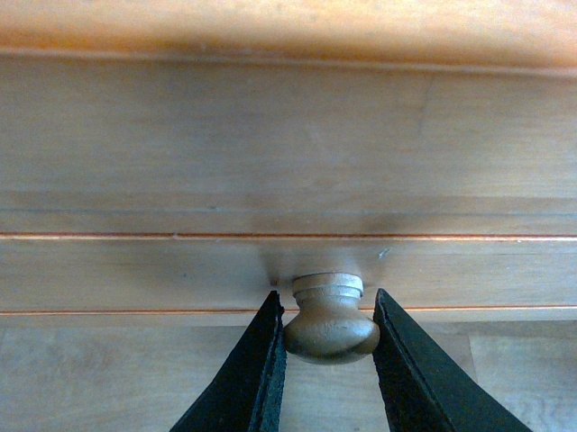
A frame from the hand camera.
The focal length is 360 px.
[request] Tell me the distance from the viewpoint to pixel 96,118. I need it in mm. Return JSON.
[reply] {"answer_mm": 42}
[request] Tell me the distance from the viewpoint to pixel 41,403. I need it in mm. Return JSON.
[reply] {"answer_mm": 360}
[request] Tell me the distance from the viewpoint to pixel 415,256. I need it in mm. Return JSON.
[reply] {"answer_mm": 79}
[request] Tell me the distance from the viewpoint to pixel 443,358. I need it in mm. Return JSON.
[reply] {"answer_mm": 71}
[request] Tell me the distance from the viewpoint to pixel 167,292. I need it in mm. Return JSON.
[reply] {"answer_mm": 99}
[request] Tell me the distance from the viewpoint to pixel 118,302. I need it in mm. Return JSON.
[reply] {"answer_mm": 110}
